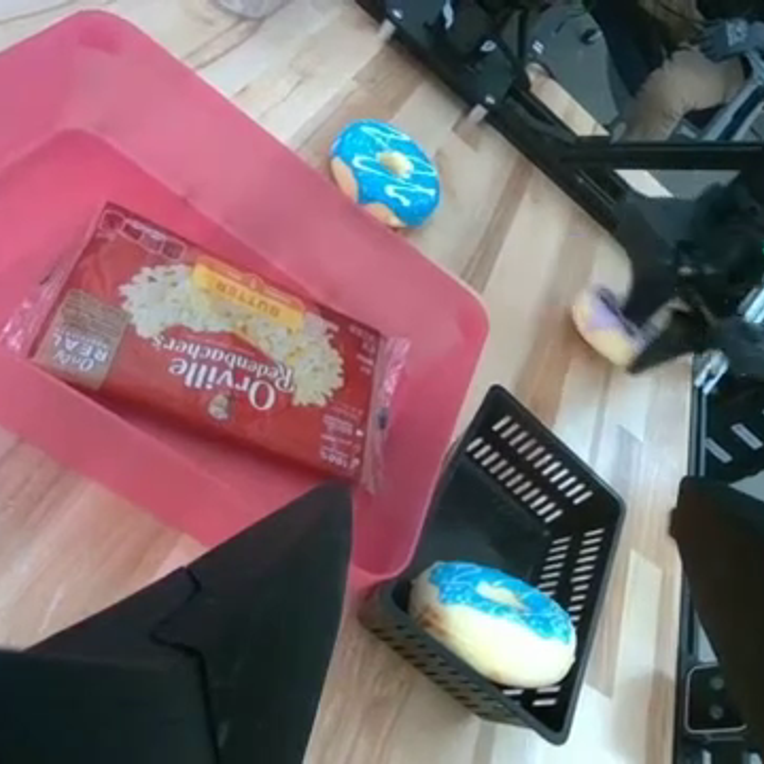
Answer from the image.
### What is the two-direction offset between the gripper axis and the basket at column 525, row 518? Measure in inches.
1.2 inches right and 6.7 inches down

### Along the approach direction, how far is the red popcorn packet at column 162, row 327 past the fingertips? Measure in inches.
8.6 inches

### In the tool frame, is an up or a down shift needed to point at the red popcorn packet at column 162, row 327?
Down

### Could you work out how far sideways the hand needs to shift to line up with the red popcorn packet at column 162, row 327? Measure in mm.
152 millimetres left

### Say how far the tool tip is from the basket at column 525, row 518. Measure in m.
0.335 metres

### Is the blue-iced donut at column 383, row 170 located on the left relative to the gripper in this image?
Yes

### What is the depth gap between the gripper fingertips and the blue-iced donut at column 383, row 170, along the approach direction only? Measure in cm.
39.5 centimetres

